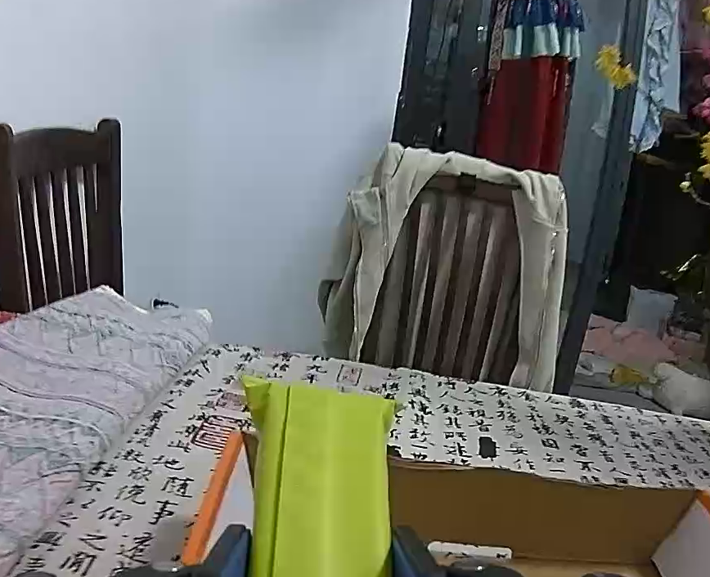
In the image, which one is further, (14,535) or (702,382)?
(702,382)

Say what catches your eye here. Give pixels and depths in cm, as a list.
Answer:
- green packet [316,502]: 14.5 cm
- open cardboard box [577,510]: 36.2 cm

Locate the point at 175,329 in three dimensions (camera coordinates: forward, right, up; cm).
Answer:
(63.3, -19.1, -4.1)

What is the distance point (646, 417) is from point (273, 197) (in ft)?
4.64

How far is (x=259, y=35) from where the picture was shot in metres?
1.74

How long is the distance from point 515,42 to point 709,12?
0.90m

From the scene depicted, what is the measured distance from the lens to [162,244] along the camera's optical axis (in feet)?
5.13

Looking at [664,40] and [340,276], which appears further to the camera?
[664,40]

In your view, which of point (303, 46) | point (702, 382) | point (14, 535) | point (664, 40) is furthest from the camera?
point (702, 382)

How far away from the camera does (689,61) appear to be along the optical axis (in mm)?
2456

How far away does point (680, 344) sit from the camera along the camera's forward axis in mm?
3337

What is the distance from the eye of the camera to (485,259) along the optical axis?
1.38 m

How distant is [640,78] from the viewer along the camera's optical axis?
217.8 cm

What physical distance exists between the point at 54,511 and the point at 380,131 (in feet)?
5.65

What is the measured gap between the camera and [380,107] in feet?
6.20

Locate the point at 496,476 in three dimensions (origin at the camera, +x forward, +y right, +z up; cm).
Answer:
(35.6, 8.8, -11.3)

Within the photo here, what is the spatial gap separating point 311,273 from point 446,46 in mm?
876

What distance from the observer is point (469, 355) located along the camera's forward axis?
4.678 feet
